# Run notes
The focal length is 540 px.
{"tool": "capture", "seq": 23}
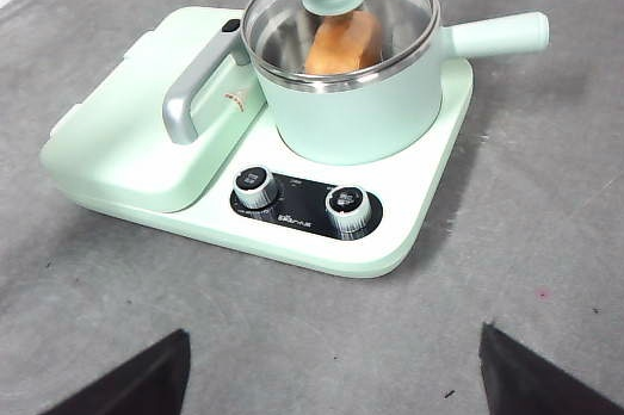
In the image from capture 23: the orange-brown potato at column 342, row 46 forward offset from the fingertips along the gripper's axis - 33.6 cm
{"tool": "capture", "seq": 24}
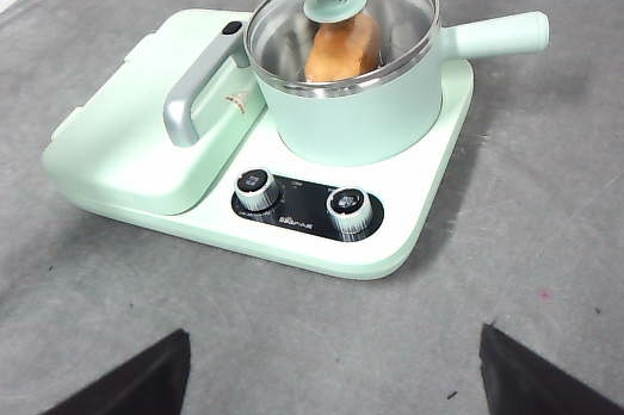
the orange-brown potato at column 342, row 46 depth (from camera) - 42.1 cm
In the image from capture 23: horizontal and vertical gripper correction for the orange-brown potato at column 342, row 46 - 0.7 cm right, then 4.4 cm up
